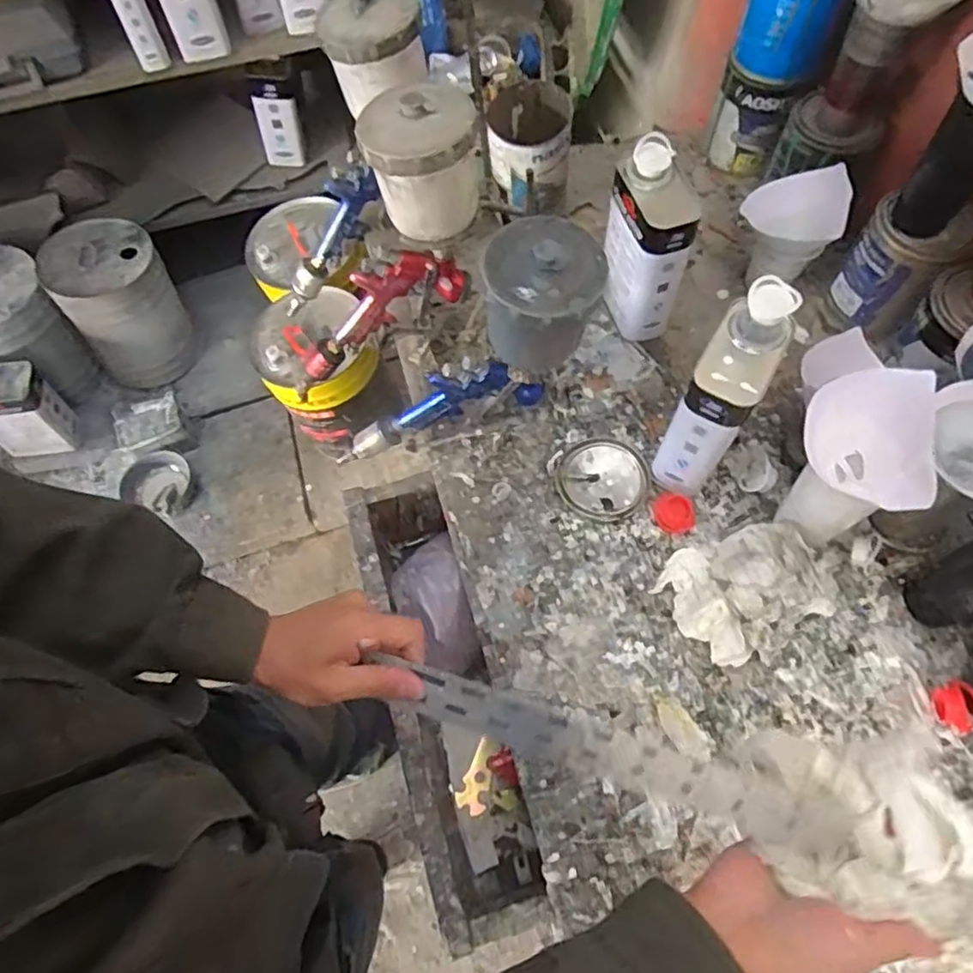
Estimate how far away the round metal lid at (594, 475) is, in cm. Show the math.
Opposite edges: (552, 479), (650, 479)
Physical size ≈ 10.6 cm
Size in the image = 650 − 552 = 98 px
Focal length ≈ 650 px
Depth = focal length × physical size ÷ size in the image = 650 × 10.6 ÷ 98 = 70.3 cm
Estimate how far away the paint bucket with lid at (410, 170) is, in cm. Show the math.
Opposite edges: (430, 77), (429, 243)
Physical size ≈ 15.2 cm
Size in the image = √((430 − 429)² + (243 − 77)²) = 166 px
Depth = focal length × physical size ÷ size in the image = 650 × 15.2 ÷ 166 = 59.5 cm
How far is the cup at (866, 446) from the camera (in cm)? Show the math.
Opposite edges: (840, 376), (840, 535)
Physical size ≈ 14.8 cm
Size in the image = 535 − 376 = 159 px
Depth = focal length × physical size ÷ size in the image = 650 × 14.8 ÷ 159 = 60.5 cm
